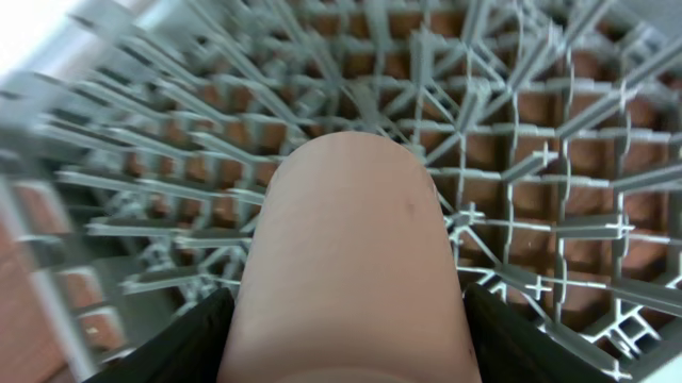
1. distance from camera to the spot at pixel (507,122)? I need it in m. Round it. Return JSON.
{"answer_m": 0.28}
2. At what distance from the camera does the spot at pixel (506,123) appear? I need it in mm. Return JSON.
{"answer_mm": 276}
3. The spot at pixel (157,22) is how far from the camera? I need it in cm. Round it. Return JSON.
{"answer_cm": 32}
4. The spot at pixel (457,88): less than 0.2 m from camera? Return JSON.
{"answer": false}
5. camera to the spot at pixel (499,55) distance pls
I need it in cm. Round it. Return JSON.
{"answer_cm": 28}
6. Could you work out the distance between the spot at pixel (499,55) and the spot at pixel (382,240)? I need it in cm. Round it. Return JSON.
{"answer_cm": 26}
